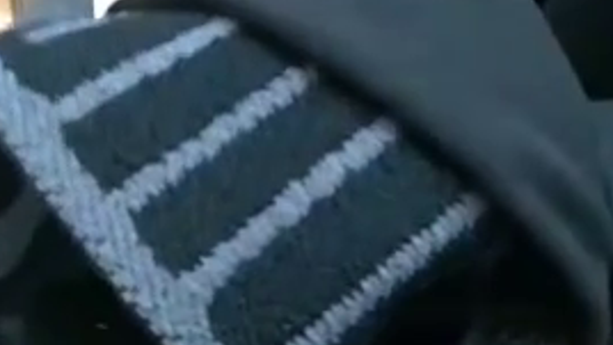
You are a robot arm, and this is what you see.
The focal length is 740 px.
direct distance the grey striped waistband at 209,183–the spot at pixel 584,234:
41 mm
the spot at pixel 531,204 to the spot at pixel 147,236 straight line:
39 mm
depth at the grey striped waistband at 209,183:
69 mm
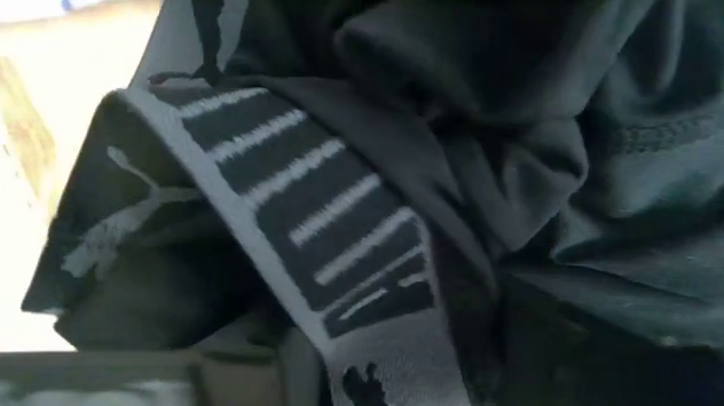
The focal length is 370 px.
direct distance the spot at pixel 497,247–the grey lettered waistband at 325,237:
44 mm
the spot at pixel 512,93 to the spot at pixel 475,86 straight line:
9 mm
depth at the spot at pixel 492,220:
92 mm
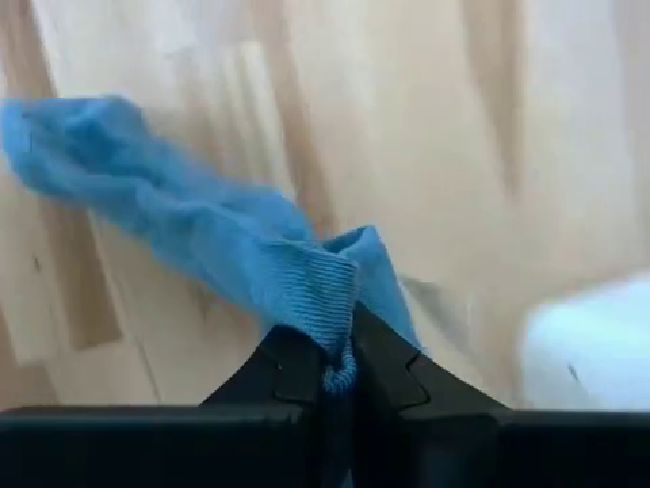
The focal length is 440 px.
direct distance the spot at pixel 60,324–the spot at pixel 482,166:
212 mm
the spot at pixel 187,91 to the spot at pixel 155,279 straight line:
84 mm
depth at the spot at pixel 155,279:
188 mm
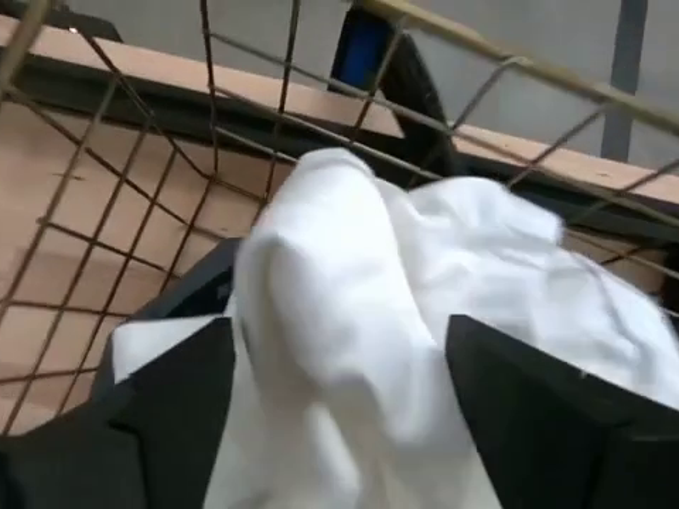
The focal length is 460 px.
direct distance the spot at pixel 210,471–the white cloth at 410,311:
57 mm
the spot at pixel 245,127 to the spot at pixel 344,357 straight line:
146 mm
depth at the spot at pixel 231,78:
215 mm
